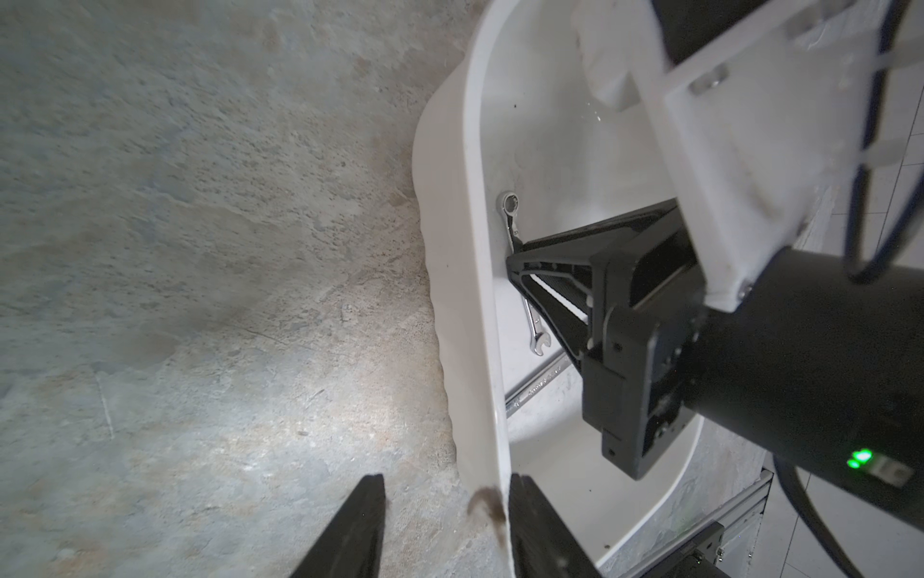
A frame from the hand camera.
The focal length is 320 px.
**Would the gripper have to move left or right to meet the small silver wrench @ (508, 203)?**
right

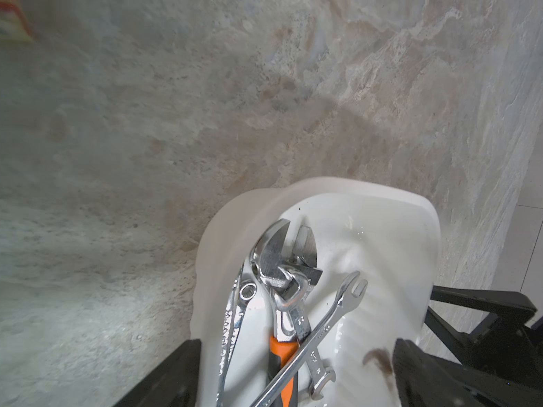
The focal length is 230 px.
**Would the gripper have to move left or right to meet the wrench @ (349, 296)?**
right

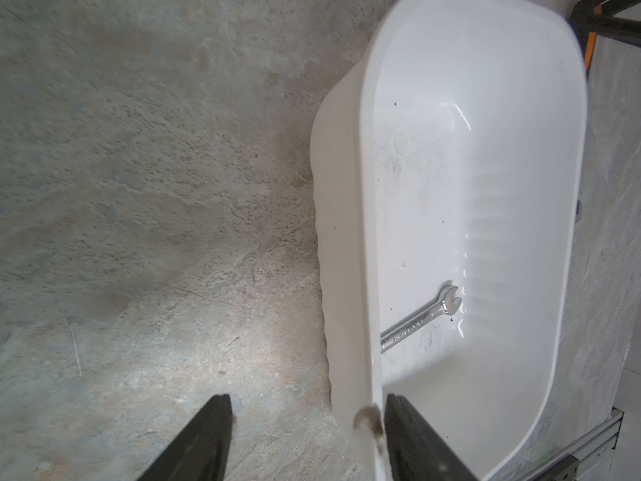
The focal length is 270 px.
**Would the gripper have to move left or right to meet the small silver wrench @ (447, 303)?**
right

